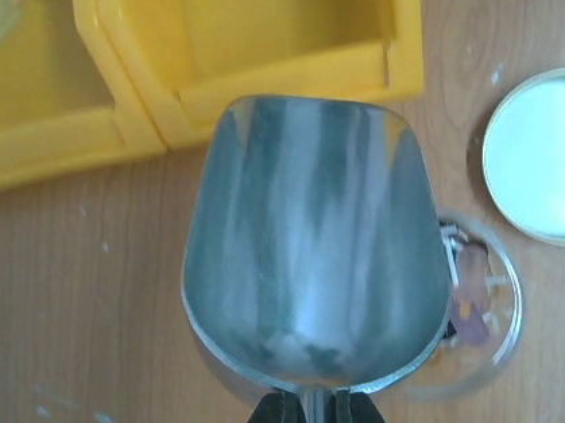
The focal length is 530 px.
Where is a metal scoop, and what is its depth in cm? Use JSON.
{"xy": [316, 275], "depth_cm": 11.6}
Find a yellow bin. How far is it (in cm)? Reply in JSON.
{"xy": [175, 12], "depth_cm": 27.0}
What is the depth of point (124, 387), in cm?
30.3
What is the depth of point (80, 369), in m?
0.305
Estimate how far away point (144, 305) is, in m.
0.299
